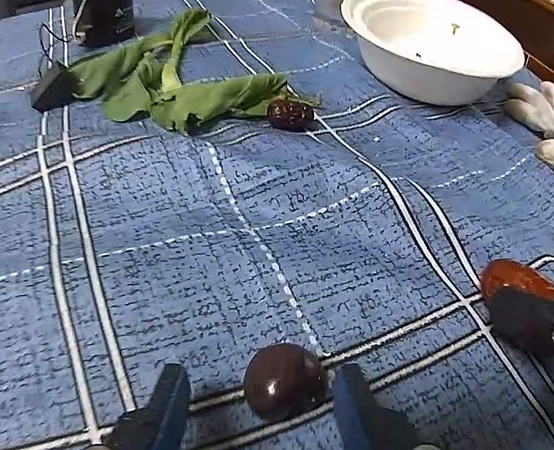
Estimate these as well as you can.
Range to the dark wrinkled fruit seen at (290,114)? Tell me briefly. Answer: The dark wrinkled fruit seen at (290,114) sits about 9.4 inches away.
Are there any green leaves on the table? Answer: Yes, there are green leaves on the table.
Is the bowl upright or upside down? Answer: The bowl is upright.
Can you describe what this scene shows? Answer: A table is covered with a blue cloth patterned with white lines and dark script-like marks. A dark round object sits near the gripper's fingers, with leafy greens, a dark wrinkled fruit and a white bowl farther back. A red and black object is partly visible at the right edge.
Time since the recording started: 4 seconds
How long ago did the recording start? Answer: The recording started 4 seconds ago.
